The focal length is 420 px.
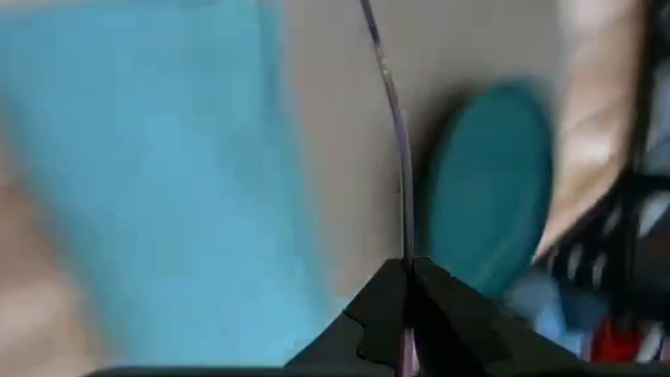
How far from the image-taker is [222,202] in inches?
8.71

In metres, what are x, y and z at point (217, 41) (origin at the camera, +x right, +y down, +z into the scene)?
(-0.055, -0.070, 0.207)

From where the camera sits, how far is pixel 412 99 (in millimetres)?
301

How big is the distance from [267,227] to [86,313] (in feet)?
0.302

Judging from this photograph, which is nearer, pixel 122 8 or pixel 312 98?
pixel 122 8

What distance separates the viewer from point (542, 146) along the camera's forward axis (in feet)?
1.270

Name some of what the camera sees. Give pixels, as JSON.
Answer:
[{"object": "utensil", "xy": [404, 161]}]

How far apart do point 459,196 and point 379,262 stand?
90mm

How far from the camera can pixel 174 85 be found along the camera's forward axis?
0.198 meters

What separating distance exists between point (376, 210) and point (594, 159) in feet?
1.386

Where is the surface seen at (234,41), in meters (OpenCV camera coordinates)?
(-0.048, -0.072, 0.212)

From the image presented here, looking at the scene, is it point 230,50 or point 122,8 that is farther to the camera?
point 230,50

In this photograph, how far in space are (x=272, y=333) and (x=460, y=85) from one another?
0.765 ft

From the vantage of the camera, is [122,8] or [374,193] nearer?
[122,8]

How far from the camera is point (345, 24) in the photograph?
0.835 ft

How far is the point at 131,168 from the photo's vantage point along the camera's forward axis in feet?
0.630

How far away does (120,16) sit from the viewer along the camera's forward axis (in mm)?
181

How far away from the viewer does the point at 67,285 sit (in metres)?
0.184
